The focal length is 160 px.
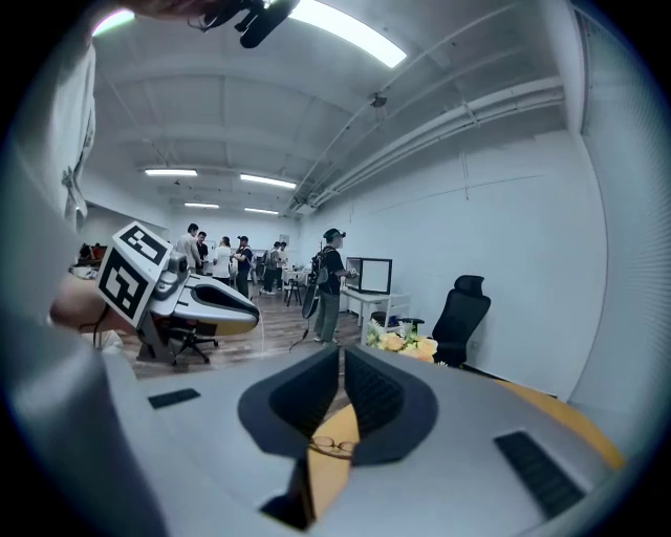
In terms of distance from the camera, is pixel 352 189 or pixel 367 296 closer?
pixel 367 296

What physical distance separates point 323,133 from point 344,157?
0.73m

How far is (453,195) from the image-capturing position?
1.63 meters

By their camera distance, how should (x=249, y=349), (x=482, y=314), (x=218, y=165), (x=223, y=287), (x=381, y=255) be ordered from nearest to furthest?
(x=223, y=287), (x=482, y=314), (x=249, y=349), (x=381, y=255), (x=218, y=165)

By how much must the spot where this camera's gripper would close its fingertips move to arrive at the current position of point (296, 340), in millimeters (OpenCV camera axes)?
(-649, 1017, 2024)

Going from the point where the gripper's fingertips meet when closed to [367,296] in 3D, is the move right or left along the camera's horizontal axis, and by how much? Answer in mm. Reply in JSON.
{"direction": "right", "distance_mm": 344}

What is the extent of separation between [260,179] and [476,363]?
4.66 metres

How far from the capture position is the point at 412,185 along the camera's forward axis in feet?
7.13

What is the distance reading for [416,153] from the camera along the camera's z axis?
2058 millimetres

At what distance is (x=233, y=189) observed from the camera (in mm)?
4380

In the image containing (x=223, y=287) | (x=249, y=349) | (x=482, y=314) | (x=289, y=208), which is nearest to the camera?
(x=223, y=287)

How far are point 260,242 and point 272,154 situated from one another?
9.907 ft

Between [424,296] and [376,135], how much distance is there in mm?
2968

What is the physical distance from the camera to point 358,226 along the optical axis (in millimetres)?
3355

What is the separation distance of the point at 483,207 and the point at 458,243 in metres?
0.51

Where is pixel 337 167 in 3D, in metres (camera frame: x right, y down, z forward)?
(-0.104, -2.385, 3.433)

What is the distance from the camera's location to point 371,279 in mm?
2019

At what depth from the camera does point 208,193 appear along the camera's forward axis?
4.30 metres

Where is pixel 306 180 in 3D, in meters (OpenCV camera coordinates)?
(-0.990, -2.449, 4.143)

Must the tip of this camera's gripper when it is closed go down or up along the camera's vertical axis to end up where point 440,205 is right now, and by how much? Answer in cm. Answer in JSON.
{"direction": "up", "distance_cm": 85.9}

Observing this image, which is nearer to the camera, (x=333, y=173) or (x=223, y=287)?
(x=223, y=287)

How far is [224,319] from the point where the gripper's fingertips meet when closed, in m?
0.13

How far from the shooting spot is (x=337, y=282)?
1.92 meters

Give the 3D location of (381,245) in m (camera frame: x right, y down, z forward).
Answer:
(0.706, -0.369, 2.754)

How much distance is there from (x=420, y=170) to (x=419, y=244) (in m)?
1.15

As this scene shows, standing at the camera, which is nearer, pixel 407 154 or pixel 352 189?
pixel 407 154

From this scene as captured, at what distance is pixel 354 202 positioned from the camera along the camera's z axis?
3.50 metres
